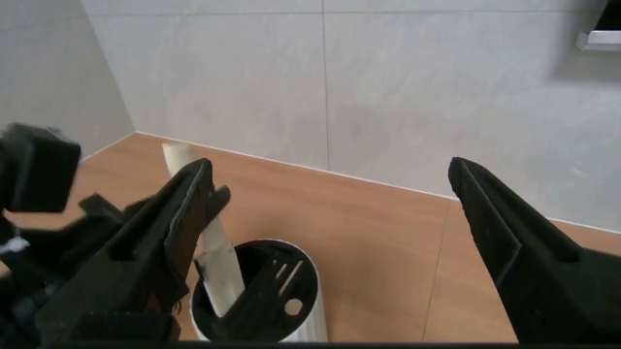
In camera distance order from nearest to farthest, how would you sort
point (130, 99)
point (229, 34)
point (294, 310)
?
point (294, 310) → point (229, 34) → point (130, 99)

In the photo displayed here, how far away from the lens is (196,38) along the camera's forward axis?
0.814 metres

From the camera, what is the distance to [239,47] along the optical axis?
30.46 inches

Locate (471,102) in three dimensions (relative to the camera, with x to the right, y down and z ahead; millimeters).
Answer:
(318, -140, 624)

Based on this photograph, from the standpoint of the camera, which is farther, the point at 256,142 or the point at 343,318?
the point at 256,142

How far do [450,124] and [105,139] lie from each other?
1.061 m

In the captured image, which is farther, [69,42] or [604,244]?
[69,42]

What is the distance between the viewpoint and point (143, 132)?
1150mm

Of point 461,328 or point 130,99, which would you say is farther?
point 130,99

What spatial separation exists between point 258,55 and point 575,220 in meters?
0.788

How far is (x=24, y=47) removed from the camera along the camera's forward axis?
842mm

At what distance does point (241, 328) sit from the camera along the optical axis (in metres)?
0.313

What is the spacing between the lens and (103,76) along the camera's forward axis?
1.021 metres

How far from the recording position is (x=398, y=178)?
2.559ft

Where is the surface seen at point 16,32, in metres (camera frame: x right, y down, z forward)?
(-0.755, -0.364, 0.823)

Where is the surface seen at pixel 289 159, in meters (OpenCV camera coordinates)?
(-0.055, -0.040, 0.909)

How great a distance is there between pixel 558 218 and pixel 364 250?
1.428ft

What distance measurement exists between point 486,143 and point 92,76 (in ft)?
3.691

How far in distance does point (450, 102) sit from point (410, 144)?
5.01 inches

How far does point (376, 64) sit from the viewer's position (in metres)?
0.657

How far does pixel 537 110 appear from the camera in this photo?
587mm

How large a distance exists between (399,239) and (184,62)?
28.43 inches

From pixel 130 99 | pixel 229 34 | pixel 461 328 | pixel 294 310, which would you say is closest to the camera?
pixel 294 310
